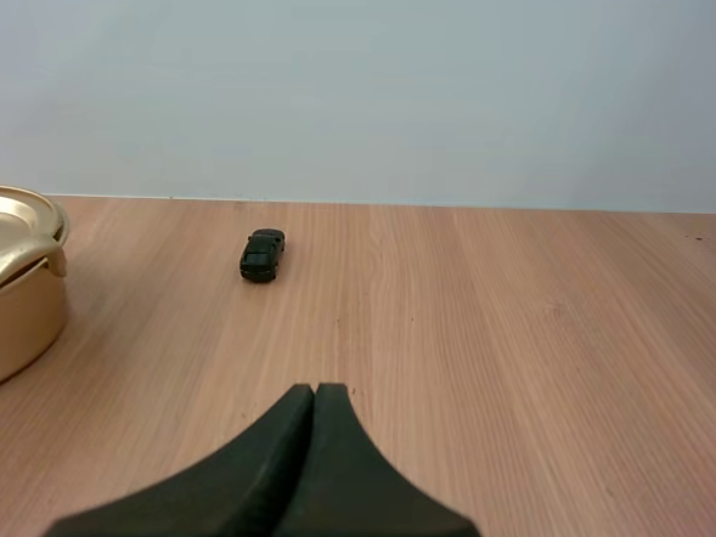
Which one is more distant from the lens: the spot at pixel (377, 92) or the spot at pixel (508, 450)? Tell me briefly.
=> It would be the spot at pixel (377, 92).
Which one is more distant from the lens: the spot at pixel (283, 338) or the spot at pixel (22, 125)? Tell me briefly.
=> It would be the spot at pixel (22, 125).
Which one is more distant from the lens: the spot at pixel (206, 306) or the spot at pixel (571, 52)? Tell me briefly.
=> It would be the spot at pixel (571, 52).
